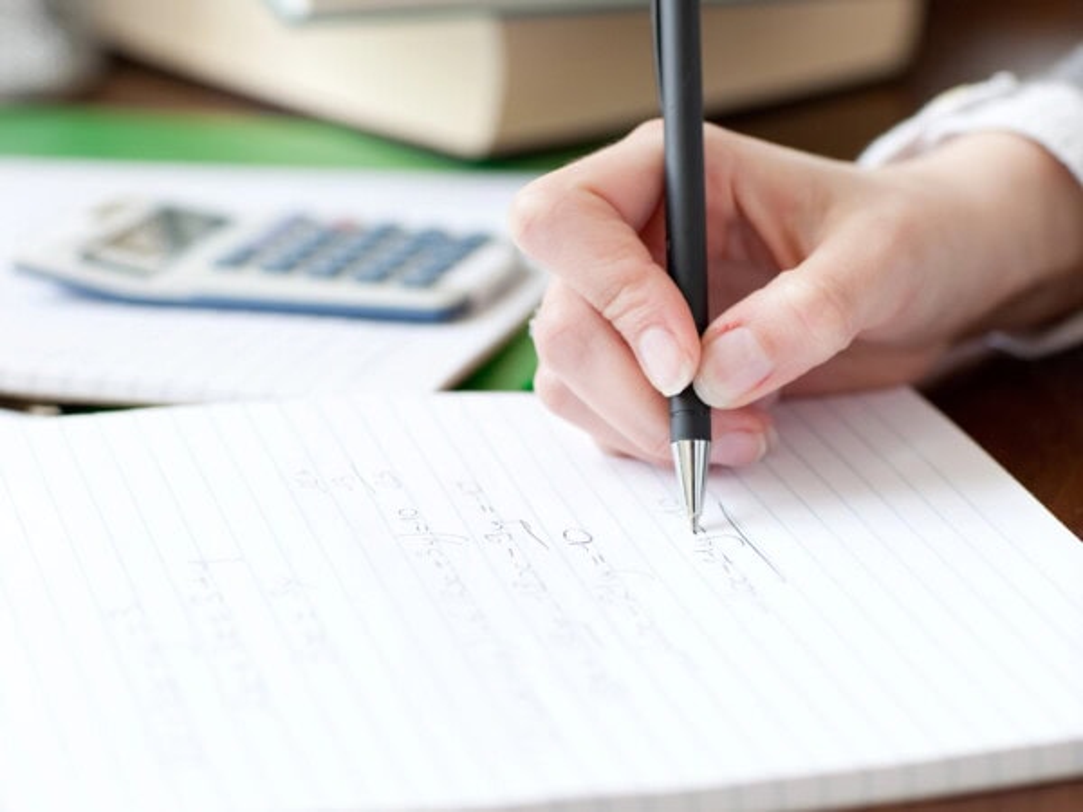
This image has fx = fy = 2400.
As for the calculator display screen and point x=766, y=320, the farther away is the calculator display screen.
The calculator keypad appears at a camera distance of 647 mm.
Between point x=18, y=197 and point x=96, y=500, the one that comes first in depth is point x=96, y=500.
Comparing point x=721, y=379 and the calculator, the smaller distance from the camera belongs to point x=721, y=379.
